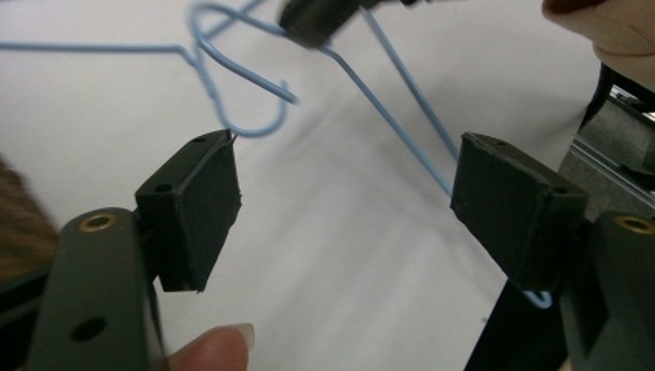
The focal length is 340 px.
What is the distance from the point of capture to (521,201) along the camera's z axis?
0.083 metres

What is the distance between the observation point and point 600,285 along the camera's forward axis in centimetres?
6.3

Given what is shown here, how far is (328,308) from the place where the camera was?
0.662ft

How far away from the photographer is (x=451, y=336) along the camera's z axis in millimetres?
208

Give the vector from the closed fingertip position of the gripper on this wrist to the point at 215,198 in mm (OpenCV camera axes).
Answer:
(-36, 8, -14)

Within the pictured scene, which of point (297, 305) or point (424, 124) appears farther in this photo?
point (424, 124)

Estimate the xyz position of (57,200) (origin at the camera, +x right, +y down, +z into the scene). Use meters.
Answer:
(-0.163, 0.009, 0.201)

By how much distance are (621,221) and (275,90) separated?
0.236m

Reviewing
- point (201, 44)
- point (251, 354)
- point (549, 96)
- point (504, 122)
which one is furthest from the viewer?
point (549, 96)

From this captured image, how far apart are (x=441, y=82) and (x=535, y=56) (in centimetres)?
12.4

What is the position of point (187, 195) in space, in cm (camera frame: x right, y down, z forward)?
(-3.3, 0.2, 7.8)

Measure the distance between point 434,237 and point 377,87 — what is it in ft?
0.441

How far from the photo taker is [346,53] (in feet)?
0.975

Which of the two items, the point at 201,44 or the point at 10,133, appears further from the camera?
the point at 201,44

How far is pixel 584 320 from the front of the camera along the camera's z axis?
6.8 cm

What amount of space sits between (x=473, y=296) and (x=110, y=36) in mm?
330

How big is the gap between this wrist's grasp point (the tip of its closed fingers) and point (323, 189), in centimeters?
12.8

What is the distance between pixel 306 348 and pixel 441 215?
0.130 meters

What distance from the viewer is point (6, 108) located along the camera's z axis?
22.0 cm

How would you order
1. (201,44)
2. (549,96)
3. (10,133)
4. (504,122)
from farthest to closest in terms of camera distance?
(549,96)
(504,122)
(201,44)
(10,133)

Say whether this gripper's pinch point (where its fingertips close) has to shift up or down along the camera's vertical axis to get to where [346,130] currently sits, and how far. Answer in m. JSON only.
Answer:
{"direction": "up", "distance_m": 0.038}

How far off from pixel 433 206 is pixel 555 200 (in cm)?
17.4

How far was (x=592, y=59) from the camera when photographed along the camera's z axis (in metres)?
0.354

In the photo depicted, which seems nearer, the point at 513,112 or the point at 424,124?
the point at 424,124

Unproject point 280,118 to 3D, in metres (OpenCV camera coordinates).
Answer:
(-0.036, -0.051, 0.255)

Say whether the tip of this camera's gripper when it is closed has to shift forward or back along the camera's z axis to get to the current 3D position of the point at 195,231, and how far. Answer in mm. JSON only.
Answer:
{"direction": "back", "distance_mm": 26}

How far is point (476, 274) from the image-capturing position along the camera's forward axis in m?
0.229
